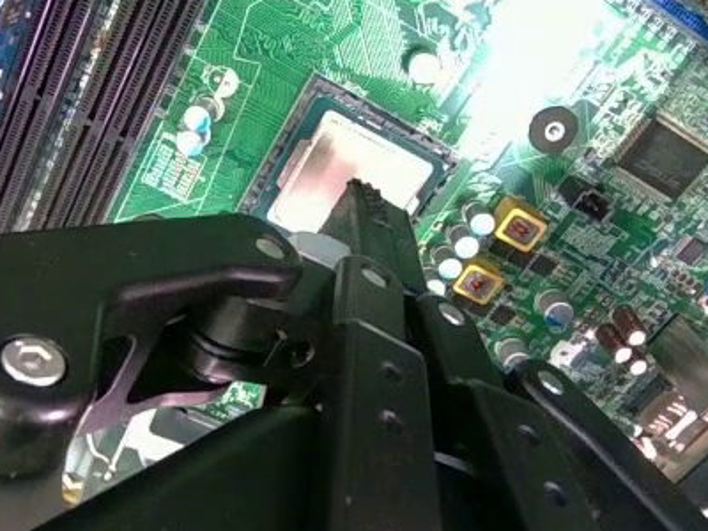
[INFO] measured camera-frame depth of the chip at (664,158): 0.17 m.
